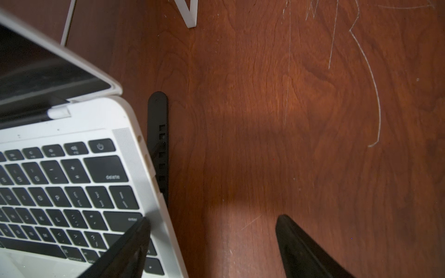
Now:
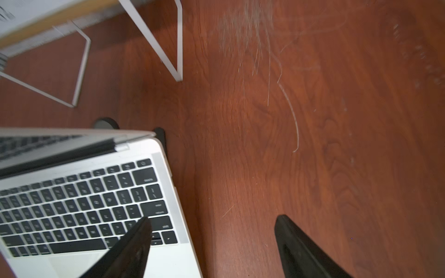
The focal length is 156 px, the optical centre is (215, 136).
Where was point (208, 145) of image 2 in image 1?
[228, 122]
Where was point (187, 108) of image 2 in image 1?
[200, 67]
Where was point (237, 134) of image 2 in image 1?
[273, 111]
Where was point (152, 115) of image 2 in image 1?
[152, 74]
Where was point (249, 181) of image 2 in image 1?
[288, 184]
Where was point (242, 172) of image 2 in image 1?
[277, 168]
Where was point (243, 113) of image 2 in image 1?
[286, 78]
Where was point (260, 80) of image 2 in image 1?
[318, 26]
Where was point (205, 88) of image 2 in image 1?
[228, 39]
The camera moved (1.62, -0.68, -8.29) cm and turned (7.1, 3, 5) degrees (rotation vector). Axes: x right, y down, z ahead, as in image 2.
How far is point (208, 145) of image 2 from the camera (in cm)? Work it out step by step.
Match in image 1: (228, 122)
Lens distortion: small
With the camera's turn undone = (228, 122) rotated by (-7.1, -3, -5) degrees = (219, 141)
Disparity in x = 219 - 208 = 11 px
Pixels from centre = 219 - 215 = 4 px
Depth = (focal length * move right - pixels from centre * move ahead) / disparity = (156 * 1.62 - 4 * (-8.29)) / 11 = (252.72 - (-33.16)) / 11 = 285.88 / 11 = 26.0 cm
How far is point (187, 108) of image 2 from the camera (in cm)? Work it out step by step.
Match in image 1: (200, 67)
Lens distortion: small, but non-square pixels can throw off triangulation
Estimated depth ≈ 29.7 cm
